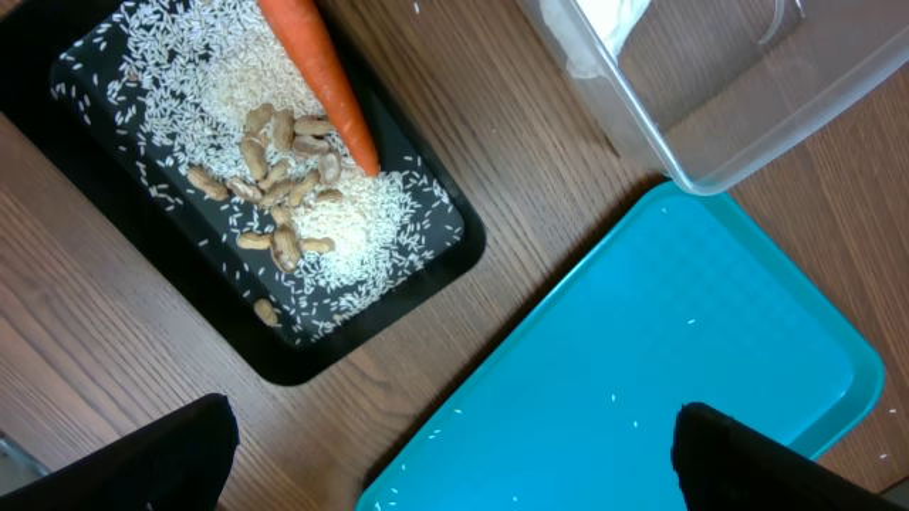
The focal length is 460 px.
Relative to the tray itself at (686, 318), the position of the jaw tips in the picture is lower.
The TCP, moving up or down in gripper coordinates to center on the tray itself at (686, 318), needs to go 142 mm down.
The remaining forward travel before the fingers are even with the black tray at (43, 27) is 234 mm.
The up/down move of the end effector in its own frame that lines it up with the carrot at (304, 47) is 64 mm up.
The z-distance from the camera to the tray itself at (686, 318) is 381 mm.
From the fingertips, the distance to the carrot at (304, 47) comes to 259 mm.
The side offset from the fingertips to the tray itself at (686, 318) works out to 192 mm right.
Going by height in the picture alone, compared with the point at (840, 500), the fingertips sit higher.
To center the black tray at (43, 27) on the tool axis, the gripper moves 246 mm left and 75 mm up.
